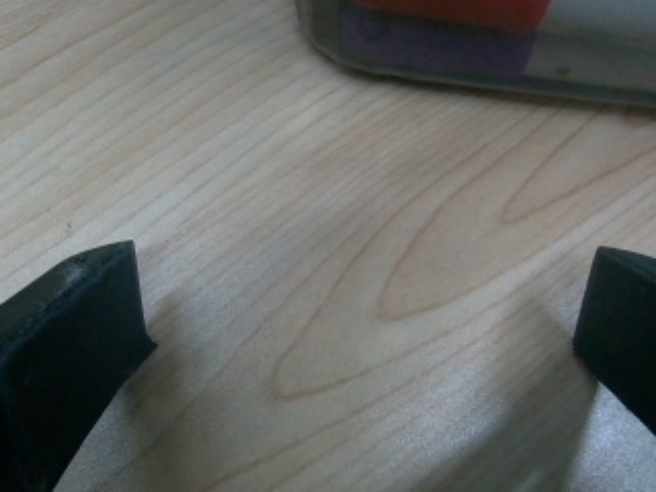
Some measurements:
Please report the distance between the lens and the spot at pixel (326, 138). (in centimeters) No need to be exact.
About 12 centimeters from the camera.

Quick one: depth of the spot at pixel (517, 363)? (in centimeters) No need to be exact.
Close to 10 centimeters.

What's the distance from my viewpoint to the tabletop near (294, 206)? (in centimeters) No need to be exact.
Somewhere near 11 centimeters.

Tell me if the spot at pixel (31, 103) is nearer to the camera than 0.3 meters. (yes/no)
yes

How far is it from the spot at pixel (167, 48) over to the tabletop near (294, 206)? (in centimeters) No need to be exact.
Close to 7 centimeters.

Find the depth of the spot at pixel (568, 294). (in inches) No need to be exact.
I'd estimate 4 inches.

